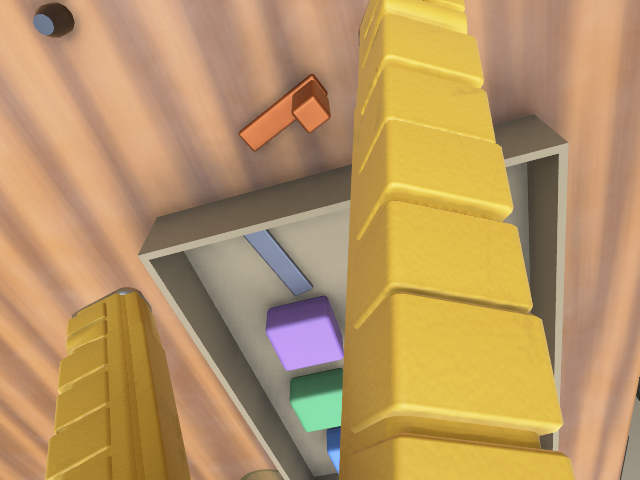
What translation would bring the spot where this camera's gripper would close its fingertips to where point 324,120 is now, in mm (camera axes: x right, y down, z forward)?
(2, -67, 97)

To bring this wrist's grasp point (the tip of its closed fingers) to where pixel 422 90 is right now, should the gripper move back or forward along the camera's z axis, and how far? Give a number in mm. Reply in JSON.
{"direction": "back", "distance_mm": 75}

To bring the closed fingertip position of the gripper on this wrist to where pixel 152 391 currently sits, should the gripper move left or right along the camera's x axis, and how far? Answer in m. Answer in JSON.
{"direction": "left", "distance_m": 0.040}

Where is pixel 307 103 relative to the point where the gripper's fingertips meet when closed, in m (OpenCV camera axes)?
(-0.007, -0.074, 0.092)

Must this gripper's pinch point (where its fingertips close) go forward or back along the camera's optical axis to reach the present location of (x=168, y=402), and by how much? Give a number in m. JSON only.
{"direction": "back", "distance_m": 0.030}

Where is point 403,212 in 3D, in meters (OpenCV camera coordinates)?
(0.010, -0.003, 0.052)

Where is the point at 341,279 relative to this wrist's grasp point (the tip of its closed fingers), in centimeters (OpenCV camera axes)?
(1.6, 2.7, 21.6)

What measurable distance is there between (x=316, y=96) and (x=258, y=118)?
5.6 cm

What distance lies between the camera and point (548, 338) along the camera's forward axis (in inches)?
13.90

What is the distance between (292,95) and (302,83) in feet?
0.041

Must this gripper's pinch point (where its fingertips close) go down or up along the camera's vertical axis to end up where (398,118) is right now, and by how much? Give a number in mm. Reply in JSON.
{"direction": "up", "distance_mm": 20}

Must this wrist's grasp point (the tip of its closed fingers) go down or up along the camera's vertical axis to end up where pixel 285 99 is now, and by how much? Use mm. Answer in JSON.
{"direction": "up", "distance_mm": 87}

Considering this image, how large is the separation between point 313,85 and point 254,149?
0.062 meters

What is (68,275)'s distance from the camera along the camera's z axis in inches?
13.66

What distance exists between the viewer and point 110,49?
255 mm

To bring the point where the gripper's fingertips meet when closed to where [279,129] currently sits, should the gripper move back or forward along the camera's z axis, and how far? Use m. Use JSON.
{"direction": "forward", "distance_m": 0.139}

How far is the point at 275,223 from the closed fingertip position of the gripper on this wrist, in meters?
0.134

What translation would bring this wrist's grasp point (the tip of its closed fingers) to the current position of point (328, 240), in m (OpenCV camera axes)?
(0.005, -0.003, 0.194)

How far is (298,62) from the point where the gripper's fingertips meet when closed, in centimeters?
16.2

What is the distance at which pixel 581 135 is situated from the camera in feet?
0.962
